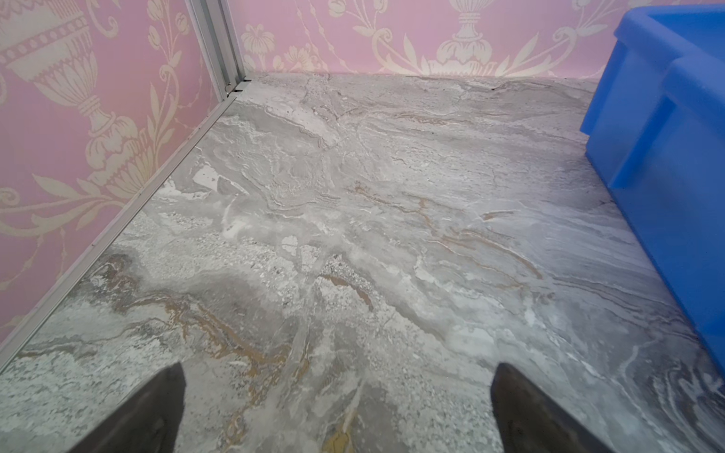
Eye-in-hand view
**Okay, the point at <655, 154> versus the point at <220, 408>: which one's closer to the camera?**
The point at <220, 408>

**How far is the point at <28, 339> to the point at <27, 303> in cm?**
9.2 centimeters

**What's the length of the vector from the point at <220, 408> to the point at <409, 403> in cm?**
9.1 centimeters

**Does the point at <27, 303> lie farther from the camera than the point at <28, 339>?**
Yes

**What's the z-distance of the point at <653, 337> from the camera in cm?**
17.8 centimeters

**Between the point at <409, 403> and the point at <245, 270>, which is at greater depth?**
The point at <245, 270>

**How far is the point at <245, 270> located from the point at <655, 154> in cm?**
25.3 centimeters

